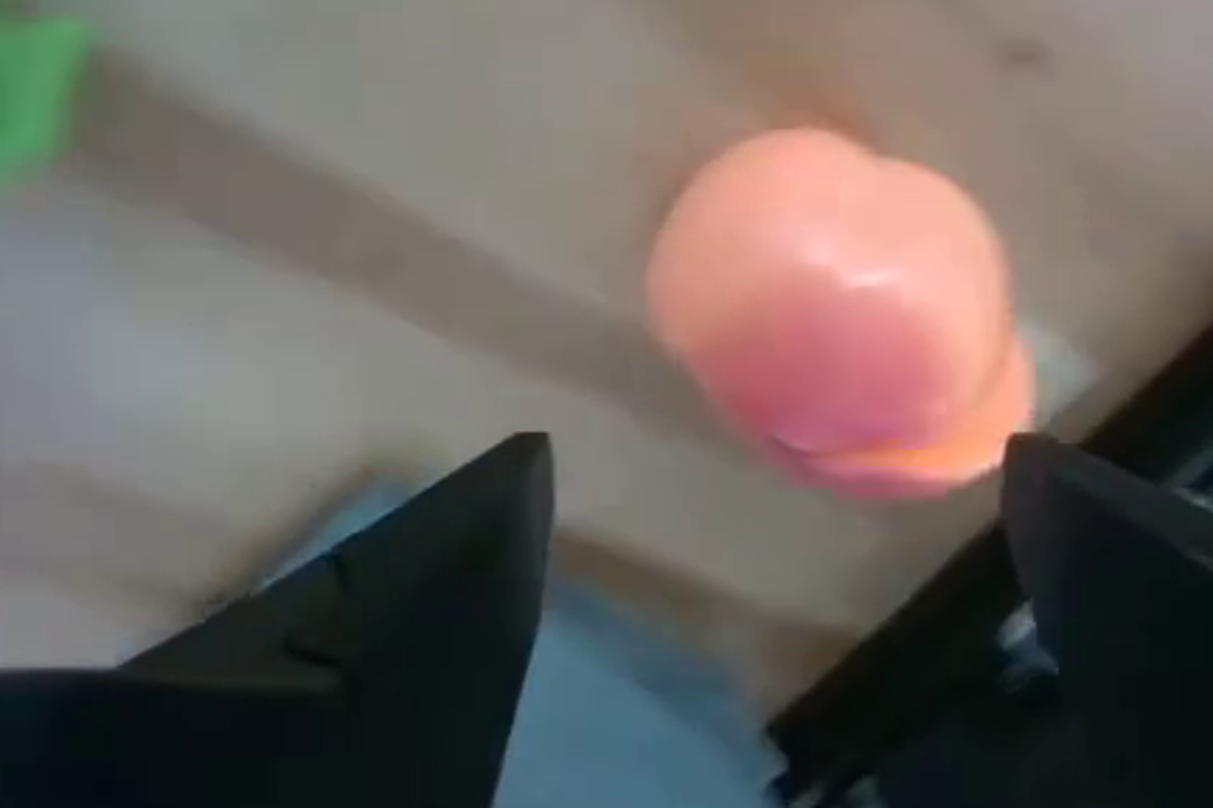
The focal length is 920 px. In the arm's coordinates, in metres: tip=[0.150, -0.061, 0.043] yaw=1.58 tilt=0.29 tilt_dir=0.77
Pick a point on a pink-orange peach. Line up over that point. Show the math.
Pink-orange peach: at (829, 321)
Where the gripper would land: (746, 328)
Gap right in the picture ≈ 0.011 m
Gap up in the picture ≈ 0.002 m
Picture right, in the arm's axes = (cos(yaw), sin(yaw)) = (cos(1.58), sin(1.58)) = (-0.009, 1.000)
Picture up, in the arm's axes = (-sin(yaw), cos(yaw)) = (-1.000, -0.009)
Move = gap right · picture right + gap up · picture up = 0.011 · (-0.009, 1.000) + 0.002 · (-1.000, -0.009) = (-0.002, 0.011) m
Target = tip + move = (0.150, -0.061) + (-0.002, 0.011) = (0.148, -0.050) m
Length of the move = √((-0.002)² + 0.011²) = 0.011 m
Lined up before the move (within 0.02 m)? 0.011 < 0.02, so yes
